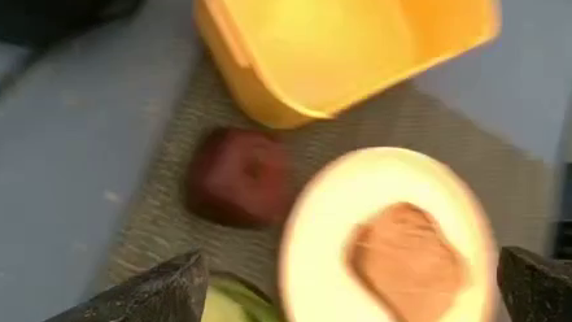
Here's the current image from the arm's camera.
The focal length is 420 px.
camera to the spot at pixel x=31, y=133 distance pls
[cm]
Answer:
25.6 centimeters
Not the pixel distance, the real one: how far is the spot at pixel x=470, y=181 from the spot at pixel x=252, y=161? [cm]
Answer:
23.1 centimeters
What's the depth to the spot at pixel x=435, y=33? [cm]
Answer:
34.8 centimeters
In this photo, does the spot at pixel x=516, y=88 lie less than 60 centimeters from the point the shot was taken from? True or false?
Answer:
True
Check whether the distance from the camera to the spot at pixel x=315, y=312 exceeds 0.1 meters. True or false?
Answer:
True
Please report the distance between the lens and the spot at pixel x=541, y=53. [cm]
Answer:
43.3 centimeters
